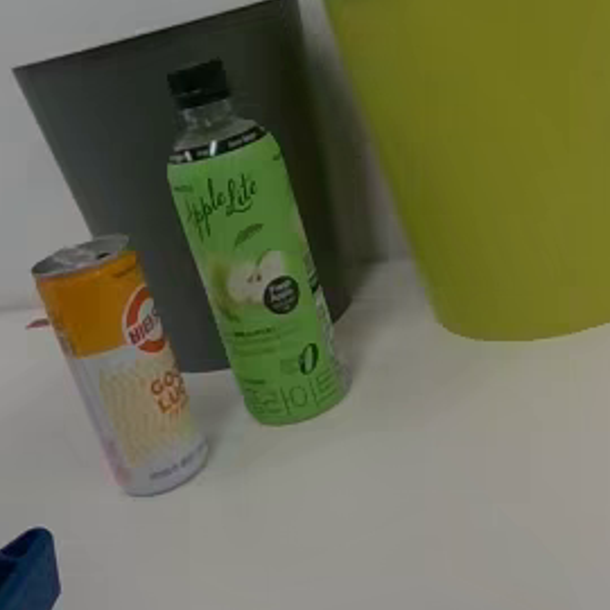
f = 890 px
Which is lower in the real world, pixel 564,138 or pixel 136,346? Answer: Pixel 136,346.
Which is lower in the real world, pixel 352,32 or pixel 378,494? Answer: Pixel 378,494.
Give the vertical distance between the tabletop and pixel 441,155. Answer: Roughly 12.3 cm.
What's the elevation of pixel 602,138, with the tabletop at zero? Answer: Roughly 11.2 cm.
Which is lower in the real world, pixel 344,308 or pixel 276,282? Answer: Pixel 344,308.
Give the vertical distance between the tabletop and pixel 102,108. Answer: Roughly 19.0 cm.
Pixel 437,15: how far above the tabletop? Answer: Roughly 19.9 cm.
